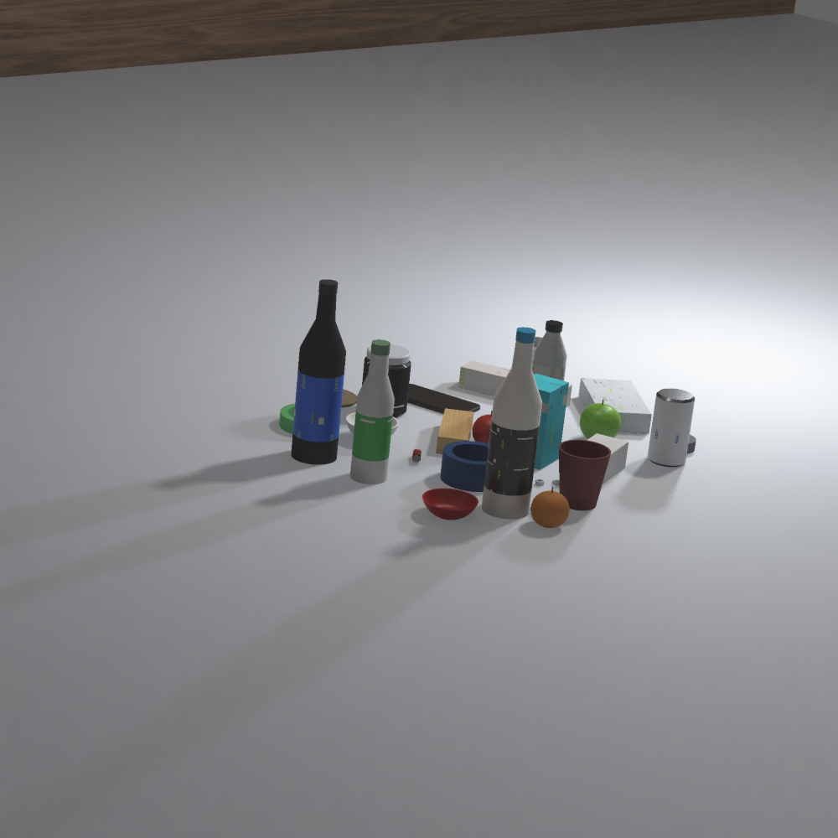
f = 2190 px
<question>Judging from the image, how far is the box located at column 618, row 400 from the bottle located at column 319, row 385? Reply in plain English.</question>
<answer>Between the box located at column 618, row 400 and the bottle located at column 319, row 385, the distance is 0.64 meters.</answer>
<question>Quick one: depth of the block located at column 454, row 427? Reply in plain English.</question>
<answer>The camera is separated from the block located at column 454, row 427 by 3.73 meters.</answer>
<question>So how far is pixel column 76, row 561 from the block located at column 454, row 427? Reply in plain English.</question>
<answer>The straight-line distance between pixel column 76, row 561 and the block located at column 454, row 427 is 0.82 meters.</answer>
<question>In this image, is pixel column 598, row 352 over 10 meters away from the camera? Return a boolean.</question>
<answer>False</answer>
<question>How far back from the lens is pixel column 76, row 561? Reply in plain English.</question>
<answer>In camera coordinates, pixel column 76, row 561 has a depth of 3.15 meters.</answer>
<question>Relative to the camera, is pixel column 455, row 513 farther off than the box located at column 618, row 400? Return a boolean.</question>
<answer>False</answer>
<question>Which is farther out, pixel column 491, row 656 or the bottle located at column 319, row 385? Reply in plain English.</question>
<answer>Measured from the camera, the farther of pixel column 491, row 656 and the bottle located at column 319, row 385 is the bottle located at column 319, row 385.</answer>
